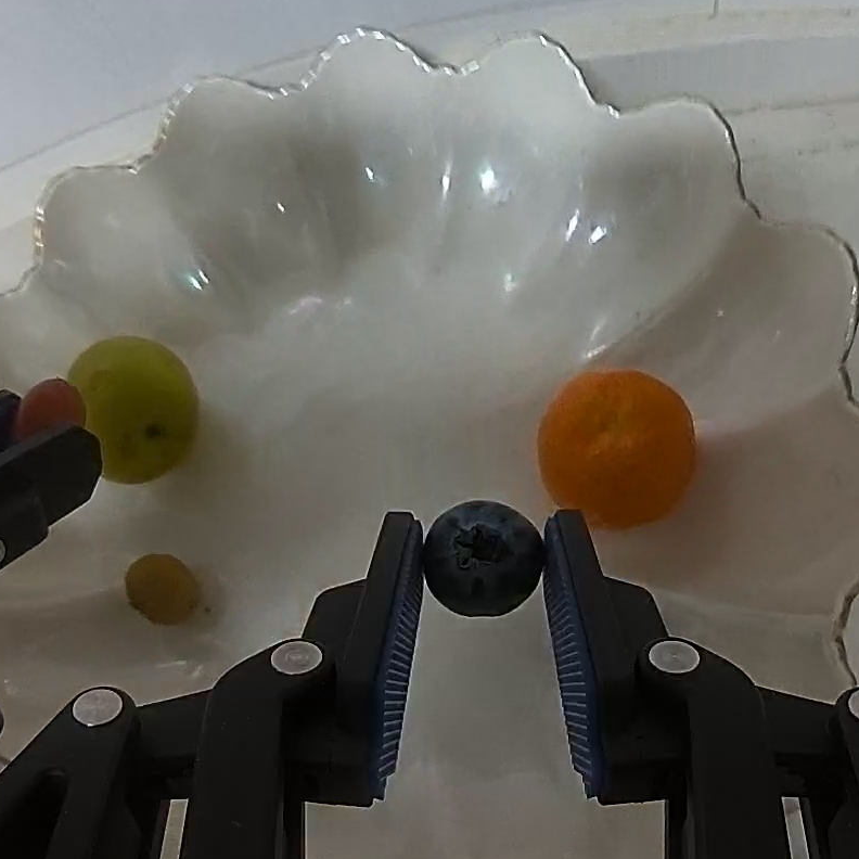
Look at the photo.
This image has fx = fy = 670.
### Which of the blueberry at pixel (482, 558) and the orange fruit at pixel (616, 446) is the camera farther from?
The orange fruit

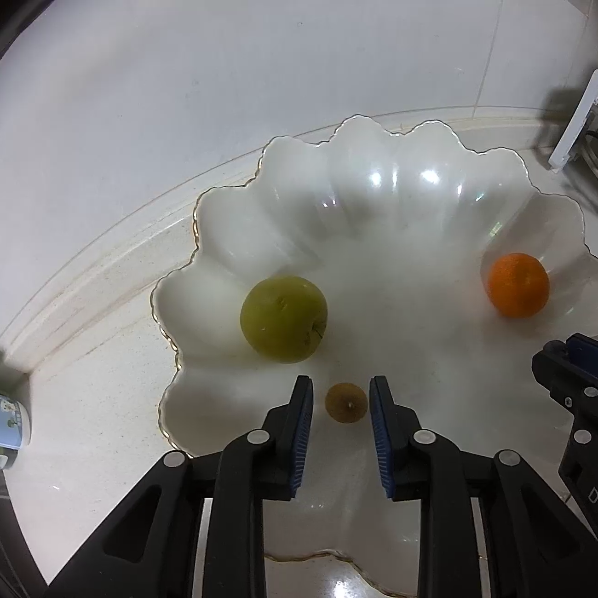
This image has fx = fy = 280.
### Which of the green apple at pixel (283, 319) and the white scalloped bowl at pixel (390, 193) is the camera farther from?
The white scalloped bowl

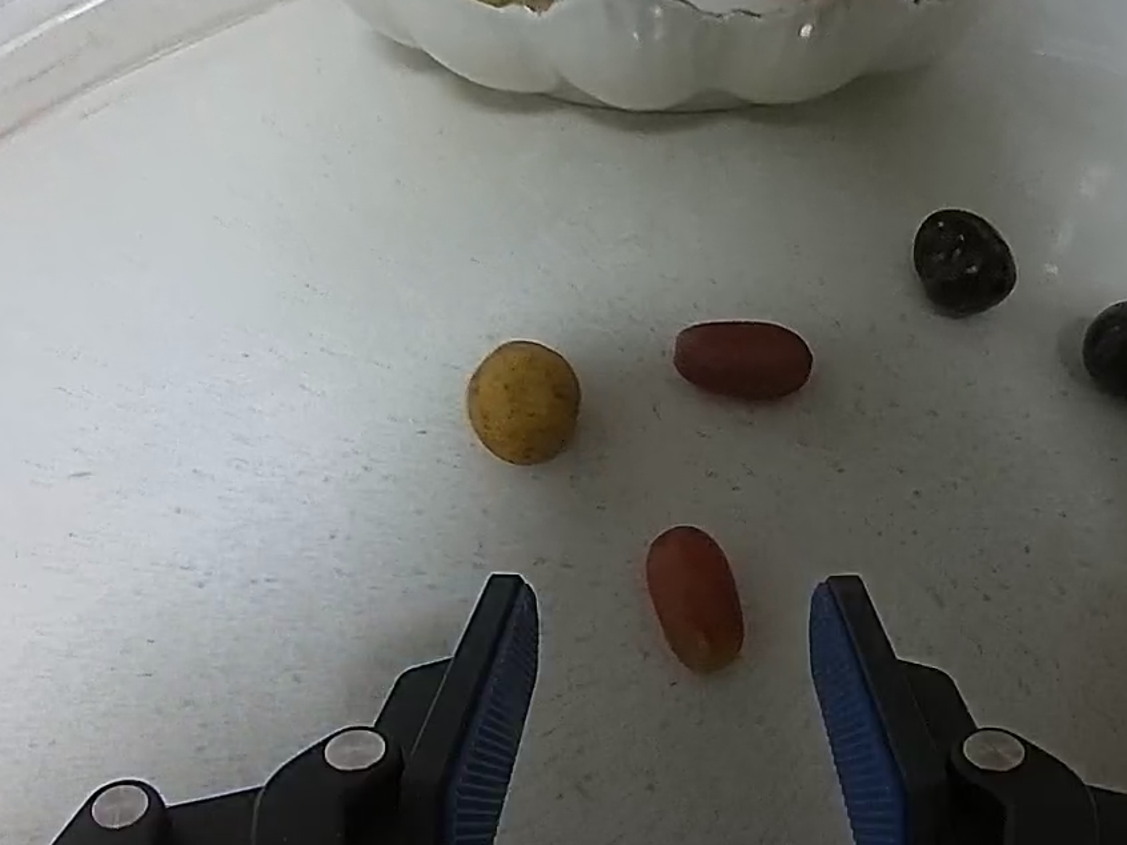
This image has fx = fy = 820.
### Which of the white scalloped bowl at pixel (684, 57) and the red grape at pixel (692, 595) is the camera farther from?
The white scalloped bowl

